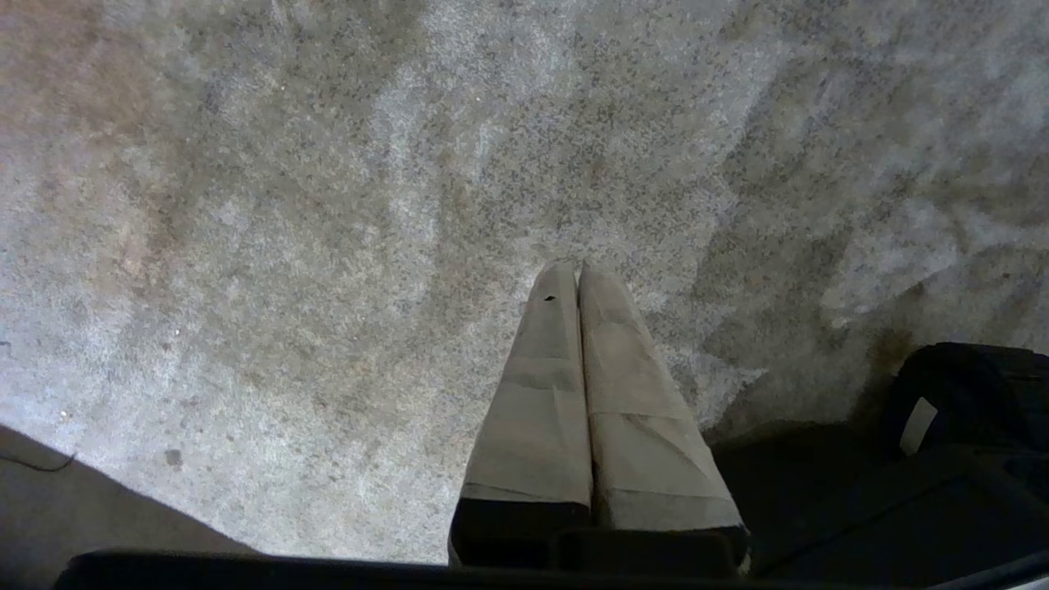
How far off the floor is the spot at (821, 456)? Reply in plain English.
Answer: It's 4.4 cm up.
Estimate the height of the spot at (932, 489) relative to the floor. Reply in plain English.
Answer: Its height is 18.5 cm.
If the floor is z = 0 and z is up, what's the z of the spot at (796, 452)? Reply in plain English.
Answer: Its height is 3.6 cm.
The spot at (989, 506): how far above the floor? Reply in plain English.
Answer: Its height is 20.6 cm.
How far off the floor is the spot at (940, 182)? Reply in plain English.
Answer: Its height is 0.0 cm.
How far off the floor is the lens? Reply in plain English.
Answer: It's 41.4 cm up.
